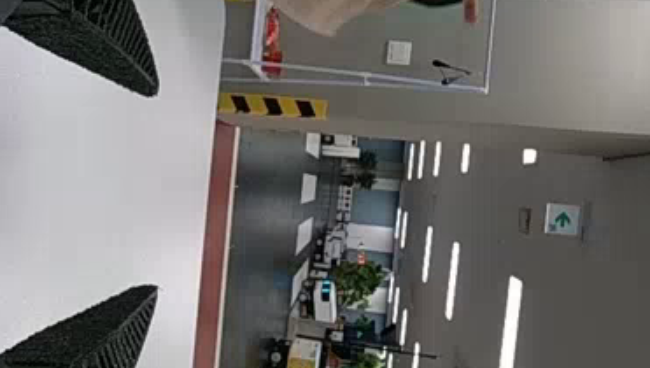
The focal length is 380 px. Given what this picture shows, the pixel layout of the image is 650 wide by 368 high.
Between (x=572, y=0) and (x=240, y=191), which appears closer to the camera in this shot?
(x=572, y=0)

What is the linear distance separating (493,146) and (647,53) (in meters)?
0.940

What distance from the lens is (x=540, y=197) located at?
364.3cm

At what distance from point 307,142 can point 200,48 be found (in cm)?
655.9

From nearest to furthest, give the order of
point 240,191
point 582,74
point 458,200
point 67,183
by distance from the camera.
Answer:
point 67,183 < point 582,74 < point 240,191 < point 458,200

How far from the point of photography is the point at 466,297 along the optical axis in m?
5.542

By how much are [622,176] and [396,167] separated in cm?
862.6

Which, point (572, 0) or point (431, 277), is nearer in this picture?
point (572, 0)

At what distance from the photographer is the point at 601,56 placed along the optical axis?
1971mm

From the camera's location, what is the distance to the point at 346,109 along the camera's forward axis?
2.098 metres

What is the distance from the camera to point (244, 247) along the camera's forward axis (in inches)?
142.91

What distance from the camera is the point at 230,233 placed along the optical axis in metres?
3.166

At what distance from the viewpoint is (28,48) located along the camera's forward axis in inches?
9.80

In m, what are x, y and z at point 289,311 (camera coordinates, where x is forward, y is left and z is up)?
(6.752, 0.637, -2.282)

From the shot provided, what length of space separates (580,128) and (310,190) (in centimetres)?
615.0

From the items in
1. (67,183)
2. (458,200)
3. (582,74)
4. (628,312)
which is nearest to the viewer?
(67,183)

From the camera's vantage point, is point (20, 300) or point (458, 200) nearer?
point (20, 300)

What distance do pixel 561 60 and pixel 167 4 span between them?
2140 millimetres

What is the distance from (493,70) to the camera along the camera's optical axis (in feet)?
6.603

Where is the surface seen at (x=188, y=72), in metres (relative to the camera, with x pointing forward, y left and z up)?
(0.468, 0.171, 0.139)

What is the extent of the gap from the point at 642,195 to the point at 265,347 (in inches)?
168.65

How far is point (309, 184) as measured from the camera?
25.074 feet

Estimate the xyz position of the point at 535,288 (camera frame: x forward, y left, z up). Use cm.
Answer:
(353.1, -192.4, -95.9)
